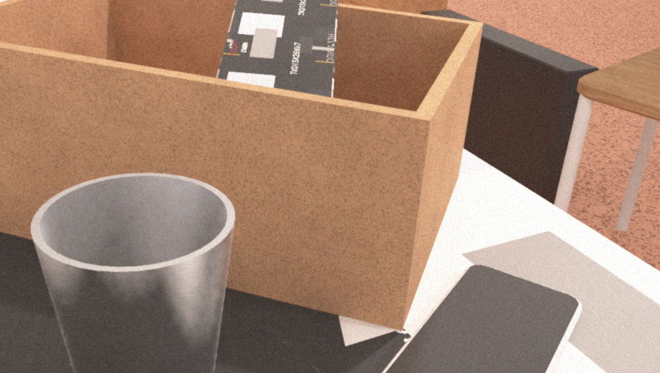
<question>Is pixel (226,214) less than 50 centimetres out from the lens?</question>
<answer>yes</answer>
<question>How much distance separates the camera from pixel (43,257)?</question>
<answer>about 25.1 centimetres</answer>
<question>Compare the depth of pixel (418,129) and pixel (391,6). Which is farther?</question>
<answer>pixel (391,6)</answer>
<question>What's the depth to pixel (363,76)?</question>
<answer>about 52.9 centimetres</answer>
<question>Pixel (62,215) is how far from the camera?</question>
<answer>about 28.6 centimetres</answer>
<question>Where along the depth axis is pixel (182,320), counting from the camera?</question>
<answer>about 26.4 centimetres</answer>
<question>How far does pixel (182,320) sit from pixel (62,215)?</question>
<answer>about 6.9 centimetres</answer>
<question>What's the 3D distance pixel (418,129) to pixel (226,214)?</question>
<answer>about 10.0 centimetres</answer>
